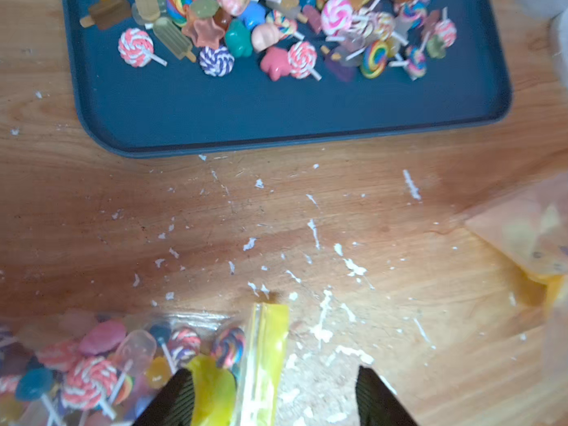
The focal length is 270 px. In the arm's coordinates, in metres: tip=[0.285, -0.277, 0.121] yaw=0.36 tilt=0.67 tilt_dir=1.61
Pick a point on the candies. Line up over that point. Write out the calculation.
Candies: pixel (88, 382)
Spot straight below the gripper: (237, 329)
Gap right in the image ~ -0.081 m
Gap up in the image ~ -0.017 m
Image right, in the arm's axes = (cos(yaw), sin(yaw)) = (cos(0.36), sin(0.36)) = (0.936, 0.352)
Image up, in the arm's axes = (-sin(yaw), cos(yaw)) = (-0.352, 0.936)
Move = gap right * image right + gap up * image up = -0.081 * (0.936, 0.352) + (-0.017) * (-0.352, 0.936) = (-0.070, -0.044) m
New position = tip + move = (0.285, -0.277) + (-0.070, -0.044) = (0.215, -0.321) m
Distance to move = sqrt((-0.070)**2 + (-0.044)**2) = 0.083 m
Lined up before the move (within 0.02 m)? 0.083 >= 0.02, so no
